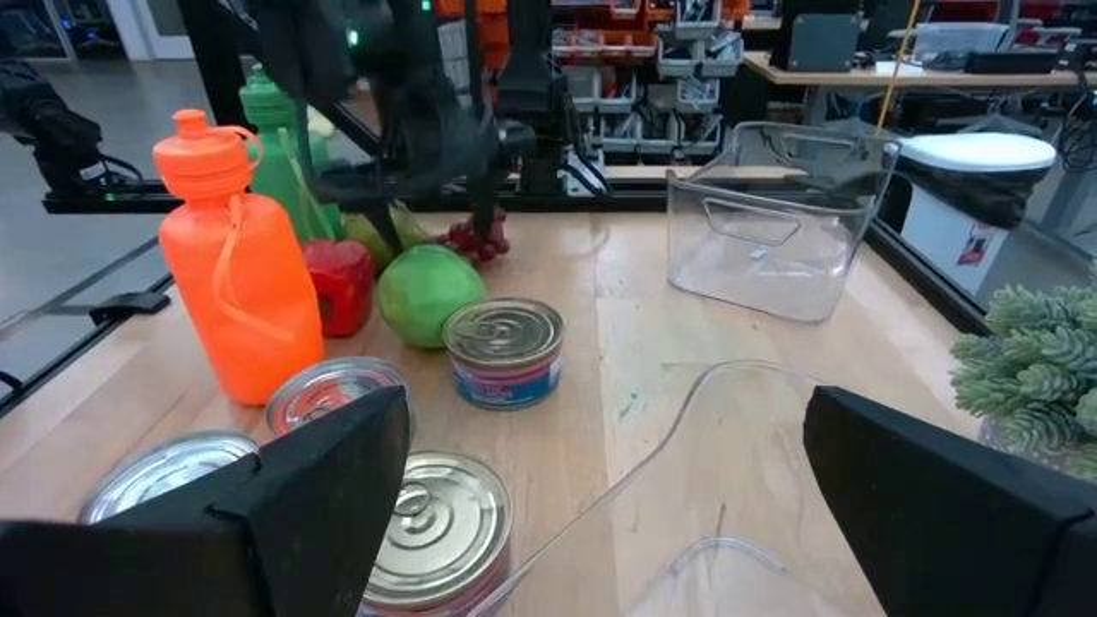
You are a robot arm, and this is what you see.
Question: is the green fruit near [429, 285] thinner than 4 centimetres across
Format: JSON
Answer: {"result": false}

Question: How far is the green fruit near [429, 285] from where the picture was taken? (in centimeters) Format: JSON
Answer: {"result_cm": 41.1}

